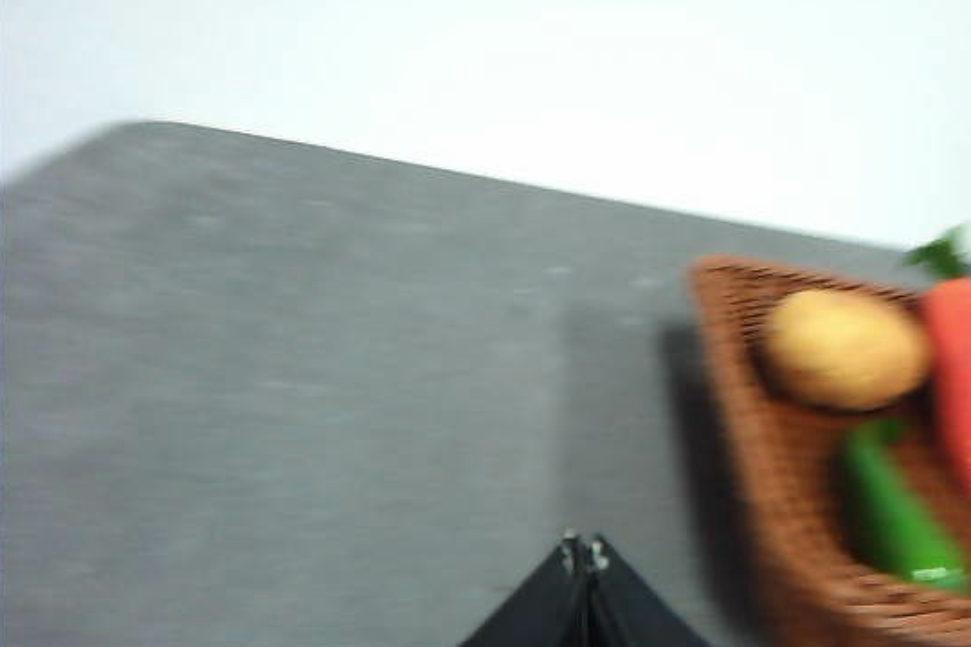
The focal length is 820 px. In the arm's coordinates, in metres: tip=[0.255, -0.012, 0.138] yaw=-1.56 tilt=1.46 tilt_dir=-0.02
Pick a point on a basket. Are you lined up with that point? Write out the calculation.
Basket: at (860, 633)
Where the gripper would land if it went straight down: below the picture
Error right in the picture ≈ 0.108 m
Error up in the picture ≈ 0.092 m
Picture right, in the arm's axes = (cos(yaw), sin(yaw)) = (cos(-1.56), sin(-1.56)) = (0.011, -1.000)
Picture up, in the arm's axes = (-sin(yaw), cos(yaw)) = (1.000, 0.011)
Move = error right * picture right + error up * picture up = 0.108 * (0.011, -1.000) + 0.092 * (1.000, 0.011) = (0.093, -0.107) m
New position = tip + move = (0.255, -0.012) + (0.093, -0.107) = (0.348, -0.119) m
Length of the move = sqrt(0.093^2 + (-0.107)^2) = 0.142 m
Lined up (within 0.02 m)? 0.142 >= 0.02, so no
